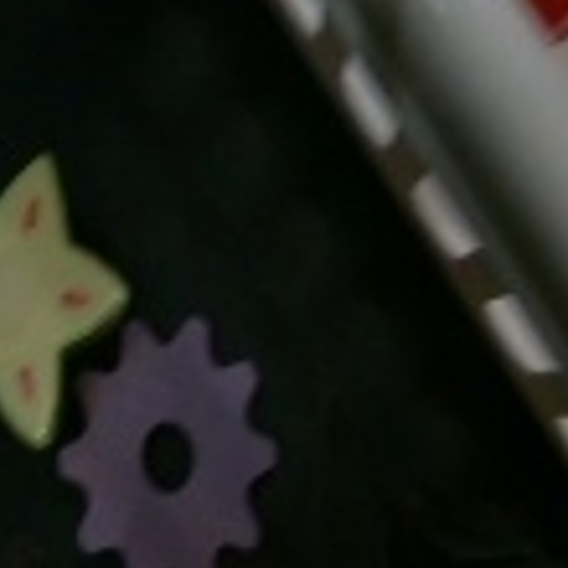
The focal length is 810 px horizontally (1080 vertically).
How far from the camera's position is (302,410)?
0.203 metres

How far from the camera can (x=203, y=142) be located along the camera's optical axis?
0.212 metres

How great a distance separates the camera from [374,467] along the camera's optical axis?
0.203m

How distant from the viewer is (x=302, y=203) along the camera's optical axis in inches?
8.32

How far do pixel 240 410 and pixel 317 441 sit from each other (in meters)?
0.020

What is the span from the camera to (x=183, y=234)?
208mm

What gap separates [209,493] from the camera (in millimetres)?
197

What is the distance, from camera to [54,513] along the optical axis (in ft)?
0.642

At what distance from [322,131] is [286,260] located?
2.7 centimetres

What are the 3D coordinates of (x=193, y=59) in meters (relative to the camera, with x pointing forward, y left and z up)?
(0.215, 0.024, 0.043)

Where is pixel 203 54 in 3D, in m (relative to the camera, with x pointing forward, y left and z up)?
(0.216, 0.021, 0.044)

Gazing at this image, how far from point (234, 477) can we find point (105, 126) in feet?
0.248

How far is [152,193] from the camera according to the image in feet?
0.686

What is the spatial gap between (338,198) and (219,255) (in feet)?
0.105

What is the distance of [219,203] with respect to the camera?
0.210m

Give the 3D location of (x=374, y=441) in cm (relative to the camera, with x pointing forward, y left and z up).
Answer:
(20.4, -2.2, -3.0)
